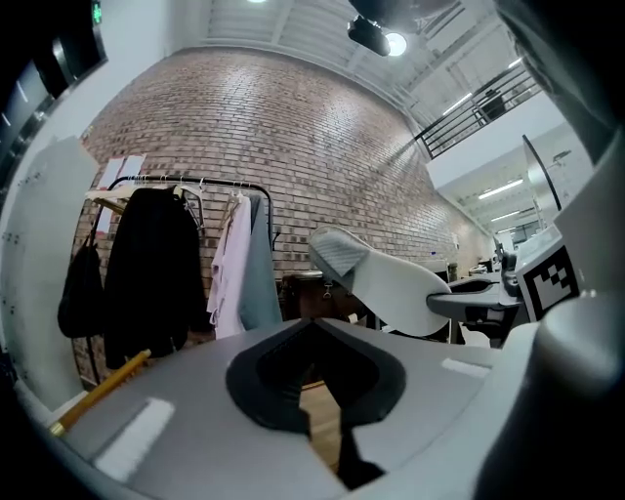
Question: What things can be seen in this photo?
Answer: There is a brick wall, a rack of hanging clothes, a black bag, a grey surface, a white object with a ribbed patch, and a balcony railing.

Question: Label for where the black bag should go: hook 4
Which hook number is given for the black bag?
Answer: The black bag should go on hook 4.

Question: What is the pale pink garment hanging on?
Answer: A black clothes rack

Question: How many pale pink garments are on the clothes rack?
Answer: There is one pale pink garment on the rack.

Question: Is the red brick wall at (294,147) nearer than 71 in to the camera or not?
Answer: yes

